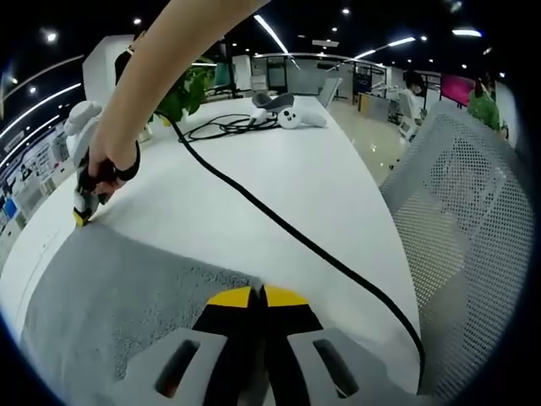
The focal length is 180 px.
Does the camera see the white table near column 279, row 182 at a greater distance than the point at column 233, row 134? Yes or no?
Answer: No
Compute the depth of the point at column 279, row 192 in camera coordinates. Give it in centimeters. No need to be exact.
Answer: About 23cm.
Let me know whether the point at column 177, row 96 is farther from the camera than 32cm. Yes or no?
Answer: Yes
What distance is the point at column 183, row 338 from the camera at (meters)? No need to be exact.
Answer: The camera is 0.05m from the point at column 183, row 338.
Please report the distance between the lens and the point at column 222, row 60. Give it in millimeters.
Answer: It's roughly 1309mm from the lens.
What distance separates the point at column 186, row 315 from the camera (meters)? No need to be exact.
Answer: I'd say 0.11m.
